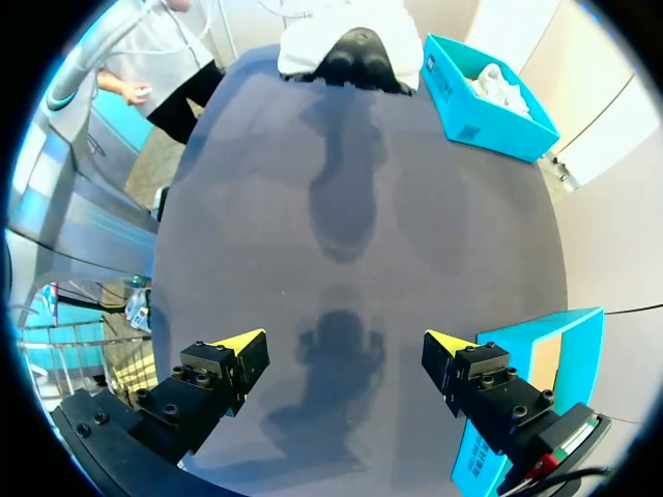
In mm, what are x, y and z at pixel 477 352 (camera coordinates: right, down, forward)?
(54, 40, 71)

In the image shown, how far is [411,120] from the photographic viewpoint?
41.3cm

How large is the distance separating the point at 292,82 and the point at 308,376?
2.244ft

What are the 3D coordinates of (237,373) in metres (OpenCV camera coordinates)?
(-0.044, 0.048, 0.071)

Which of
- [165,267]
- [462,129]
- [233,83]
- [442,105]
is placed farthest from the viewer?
[233,83]

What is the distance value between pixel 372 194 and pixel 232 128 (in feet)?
1.228

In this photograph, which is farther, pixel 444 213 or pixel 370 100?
pixel 370 100

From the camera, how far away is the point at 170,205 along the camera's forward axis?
0.363m

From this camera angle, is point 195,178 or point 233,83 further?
point 233,83

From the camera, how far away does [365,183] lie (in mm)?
373

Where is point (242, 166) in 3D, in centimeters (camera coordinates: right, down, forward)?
(-20.8, -18.0, 38.2)

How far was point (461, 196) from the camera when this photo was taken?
1.225 feet

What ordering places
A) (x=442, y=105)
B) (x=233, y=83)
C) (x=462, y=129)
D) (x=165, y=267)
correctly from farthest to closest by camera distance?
1. (x=233, y=83)
2. (x=442, y=105)
3. (x=462, y=129)
4. (x=165, y=267)

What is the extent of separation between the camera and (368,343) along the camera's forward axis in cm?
31.7

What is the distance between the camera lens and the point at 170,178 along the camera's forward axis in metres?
1.232

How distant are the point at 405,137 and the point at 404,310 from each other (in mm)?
345

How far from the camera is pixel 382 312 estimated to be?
32.8 centimetres

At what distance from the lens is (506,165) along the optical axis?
1.307 ft

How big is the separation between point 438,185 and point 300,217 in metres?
0.263

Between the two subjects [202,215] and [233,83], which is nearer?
[202,215]

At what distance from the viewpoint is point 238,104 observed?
429 millimetres

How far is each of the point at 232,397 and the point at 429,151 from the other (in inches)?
18.86

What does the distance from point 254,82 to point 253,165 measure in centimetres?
35.0
